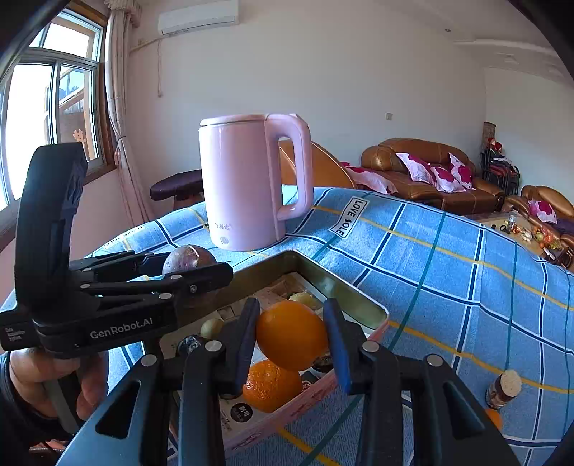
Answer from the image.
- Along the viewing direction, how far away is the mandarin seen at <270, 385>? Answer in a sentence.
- The mandarin seen at <270, 385> is at a depth of 13 centimeters.
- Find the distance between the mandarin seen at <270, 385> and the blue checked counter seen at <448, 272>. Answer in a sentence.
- Taking depth into account, the mandarin seen at <270, 385> and the blue checked counter seen at <448, 272> are 28 centimeters apart.
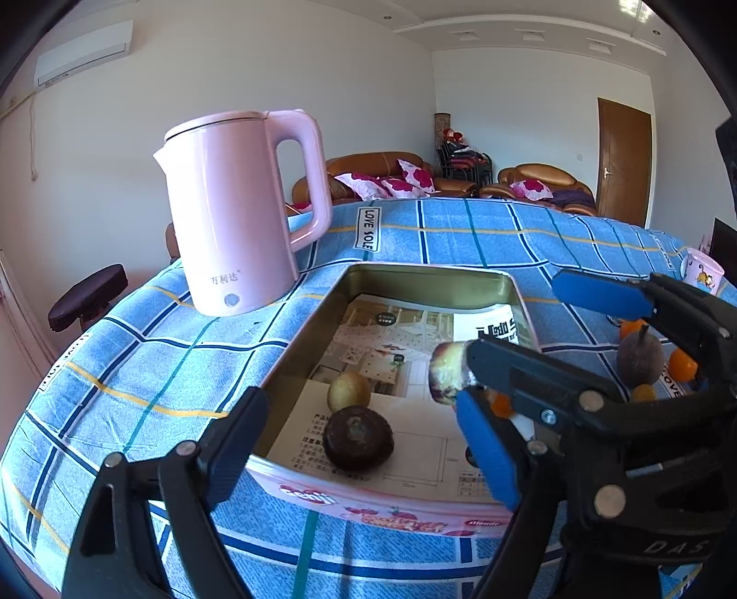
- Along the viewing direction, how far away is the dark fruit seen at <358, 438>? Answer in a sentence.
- The dark fruit seen at <358, 438> is at a depth of 13 centimeters.
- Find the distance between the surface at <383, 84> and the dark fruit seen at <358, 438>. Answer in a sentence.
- Taking depth into account, the surface at <383, 84> and the dark fruit seen at <358, 438> are 386 centimeters apart.
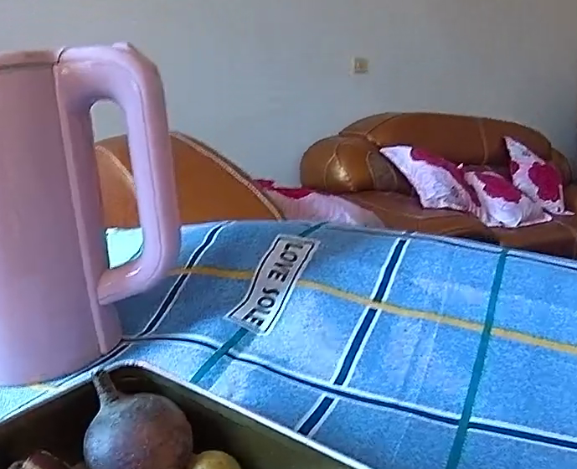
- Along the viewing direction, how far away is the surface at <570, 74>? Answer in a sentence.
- The surface at <570, 74> is at a depth of 368 centimeters.
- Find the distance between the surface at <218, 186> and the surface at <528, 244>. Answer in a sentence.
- Taking depth into account, the surface at <218, 186> and the surface at <528, 244> are 162 centimeters apart.
